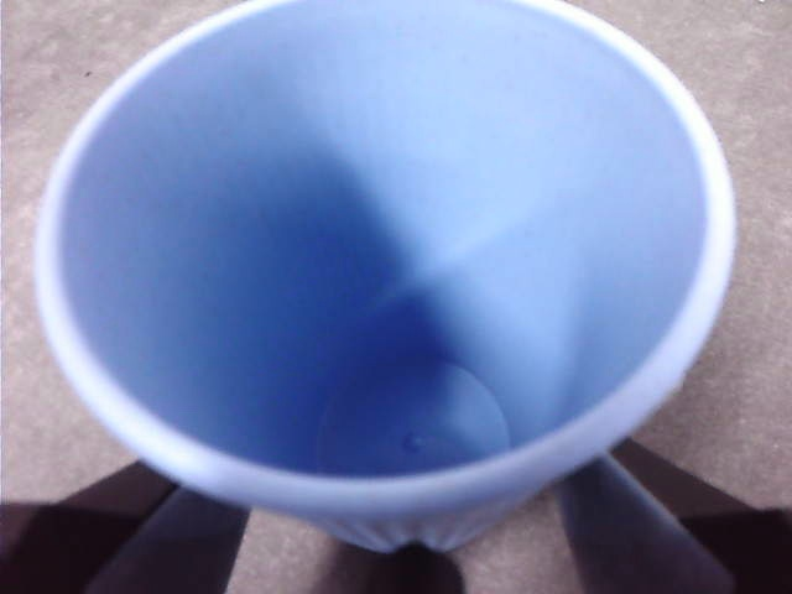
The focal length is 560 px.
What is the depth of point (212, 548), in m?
0.11
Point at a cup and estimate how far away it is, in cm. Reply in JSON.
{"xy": [380, 259], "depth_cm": 12.6}
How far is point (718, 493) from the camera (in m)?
0.09
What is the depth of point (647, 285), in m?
0.07
